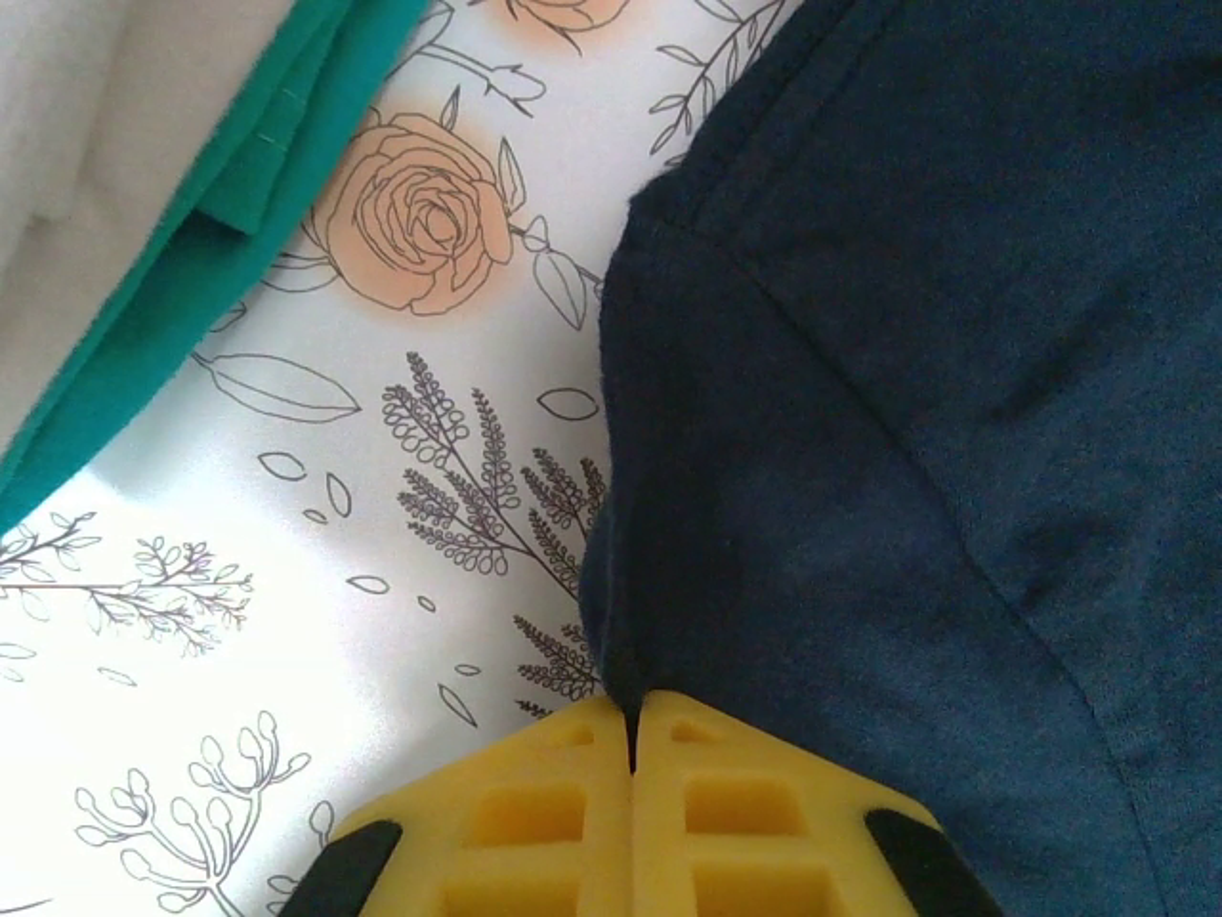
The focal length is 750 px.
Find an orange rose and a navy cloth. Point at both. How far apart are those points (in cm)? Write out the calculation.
Orange rose: pixel (409, 220), depth ≈ 10.4 cm
Navy cloth: pixel (909, 533), depth ≈ 11.6 cm
Offset across the image ≈ 8.8 cm
Depth offset = 11.6 - 10.4 = 1.2 cm
Total distance = sqrt(offset across the image^2 + depth offset^2) = sqrt(8.8^2 + 1.2^2) = 8.9 cm
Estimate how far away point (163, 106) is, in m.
0.071
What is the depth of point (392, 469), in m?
0.110
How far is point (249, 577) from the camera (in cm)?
10.9
